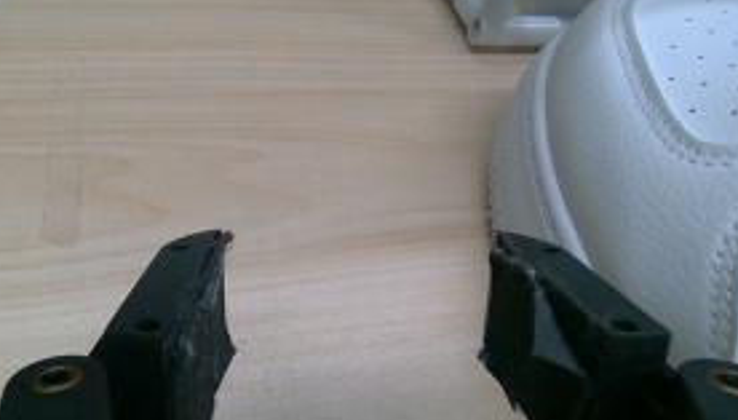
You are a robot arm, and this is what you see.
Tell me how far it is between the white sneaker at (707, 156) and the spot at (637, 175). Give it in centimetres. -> Roughly 1.3 centimetres
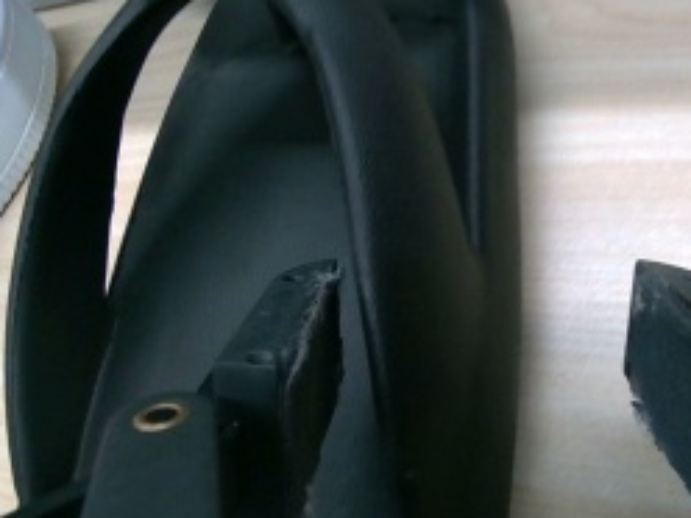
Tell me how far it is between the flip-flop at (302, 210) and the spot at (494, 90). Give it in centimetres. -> Roughly 6.2 centimetres
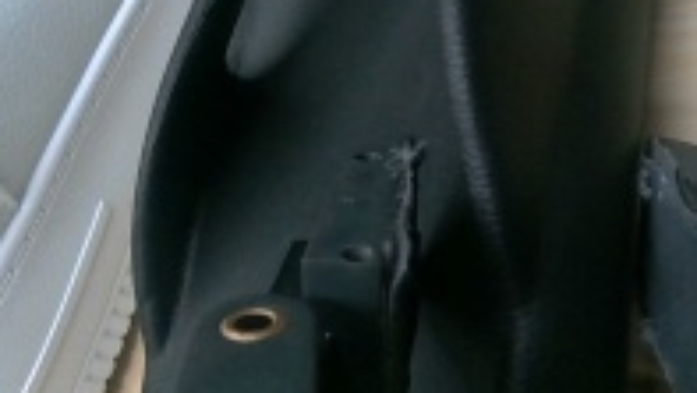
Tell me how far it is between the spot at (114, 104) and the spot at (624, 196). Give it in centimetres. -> Roughly 14.8 centimetres
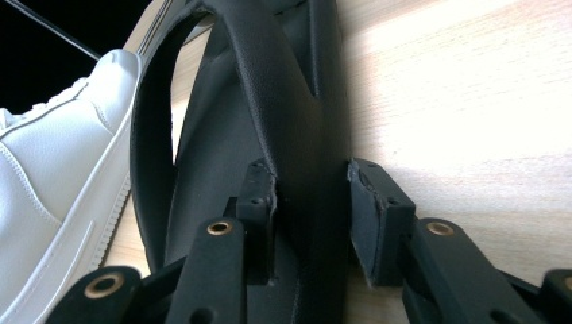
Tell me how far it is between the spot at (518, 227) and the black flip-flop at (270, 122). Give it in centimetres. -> Roughly 7.5 centimetres
